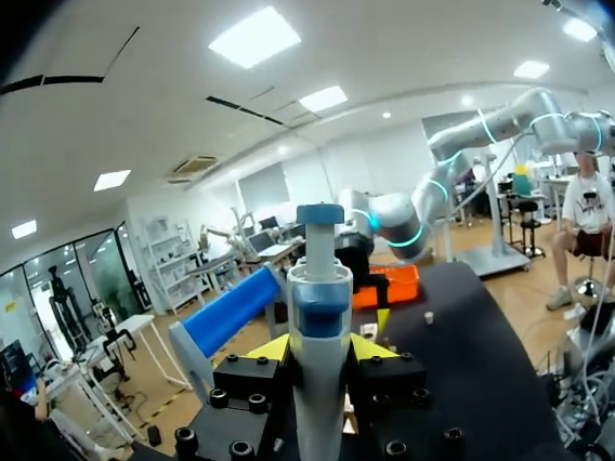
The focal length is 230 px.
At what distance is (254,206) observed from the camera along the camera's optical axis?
6458mm

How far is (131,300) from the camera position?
427.5 centimetres

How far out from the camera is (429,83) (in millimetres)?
2831

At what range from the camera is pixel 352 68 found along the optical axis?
2.281 m

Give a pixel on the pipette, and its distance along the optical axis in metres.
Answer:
[317, 381], 0.077 metres

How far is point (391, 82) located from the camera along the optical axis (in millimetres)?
2790

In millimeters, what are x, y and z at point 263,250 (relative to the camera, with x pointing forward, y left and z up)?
(2606, 504, -226)

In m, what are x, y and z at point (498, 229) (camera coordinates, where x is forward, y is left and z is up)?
(1.920, -2.124, 0.060)

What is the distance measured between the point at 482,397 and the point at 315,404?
38.7cm

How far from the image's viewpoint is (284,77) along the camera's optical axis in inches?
86.21

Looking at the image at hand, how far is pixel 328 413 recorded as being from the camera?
3.10 inches

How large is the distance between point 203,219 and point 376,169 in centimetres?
443.0

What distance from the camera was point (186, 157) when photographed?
11.543 feet

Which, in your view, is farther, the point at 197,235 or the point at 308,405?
the point at 197,235

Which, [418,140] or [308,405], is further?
[418,140]

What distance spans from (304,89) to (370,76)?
91.4cm

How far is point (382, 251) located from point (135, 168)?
14.588 feet

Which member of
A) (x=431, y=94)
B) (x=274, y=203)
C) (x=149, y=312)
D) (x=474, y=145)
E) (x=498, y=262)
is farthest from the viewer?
(x=274, y=203)
